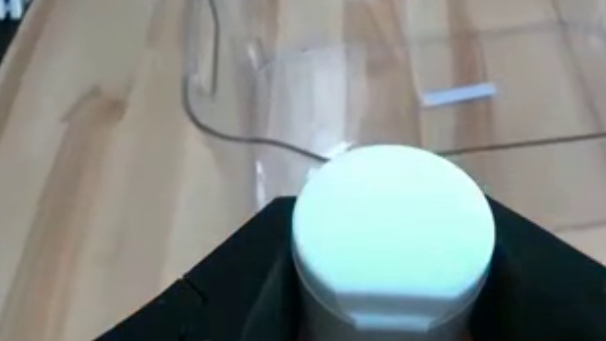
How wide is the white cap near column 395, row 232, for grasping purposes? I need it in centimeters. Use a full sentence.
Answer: Side to side, the width of the white cap near column 395, row 232 is about 2.8 cm.
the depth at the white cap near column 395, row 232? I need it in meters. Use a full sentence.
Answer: The white cap near column 395, row 232 is at a depth of 0.090 m.
